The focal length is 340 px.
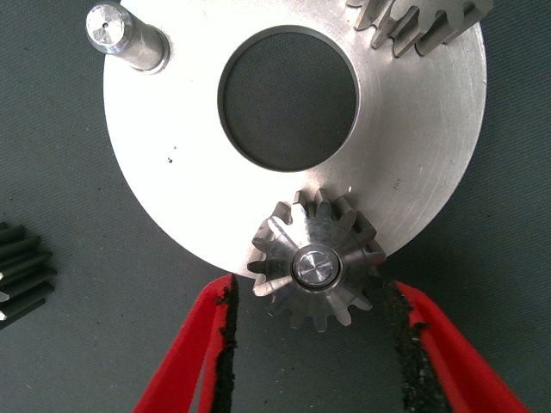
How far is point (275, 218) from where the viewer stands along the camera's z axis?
104 millimetres

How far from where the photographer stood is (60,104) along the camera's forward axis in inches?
5.09

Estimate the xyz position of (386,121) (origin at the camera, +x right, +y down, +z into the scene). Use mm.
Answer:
(38, -32, 121)

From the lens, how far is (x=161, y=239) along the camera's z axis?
137mm

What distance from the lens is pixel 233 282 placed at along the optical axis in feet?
0.319

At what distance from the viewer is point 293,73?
12.3 cm

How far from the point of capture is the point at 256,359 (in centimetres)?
14.5

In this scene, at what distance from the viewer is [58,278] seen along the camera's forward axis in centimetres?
14.4

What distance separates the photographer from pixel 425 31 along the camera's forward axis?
103mm

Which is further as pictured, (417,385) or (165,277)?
(165,277)

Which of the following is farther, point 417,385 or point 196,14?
point 196,14

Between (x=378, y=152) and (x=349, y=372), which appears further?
(x=349, y=372)

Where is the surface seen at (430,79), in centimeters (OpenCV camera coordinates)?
(5.2, -4.6, 11.7)

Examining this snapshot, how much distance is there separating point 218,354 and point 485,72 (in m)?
0.124

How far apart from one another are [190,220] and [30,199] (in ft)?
0.229

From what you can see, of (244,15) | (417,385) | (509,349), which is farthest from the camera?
(509,349)

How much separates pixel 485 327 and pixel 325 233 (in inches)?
3.57

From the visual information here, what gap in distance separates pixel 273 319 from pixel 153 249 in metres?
0.058

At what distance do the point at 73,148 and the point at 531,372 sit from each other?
21.0 cm

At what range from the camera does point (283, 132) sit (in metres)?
0.127

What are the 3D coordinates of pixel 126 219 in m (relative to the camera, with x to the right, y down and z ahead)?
(-0.063, 0.004, 0.136)

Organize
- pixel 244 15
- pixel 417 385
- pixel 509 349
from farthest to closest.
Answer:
pixel 509 349, pixel 244 15, pixel 417 385

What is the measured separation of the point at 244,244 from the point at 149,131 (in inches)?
2.21
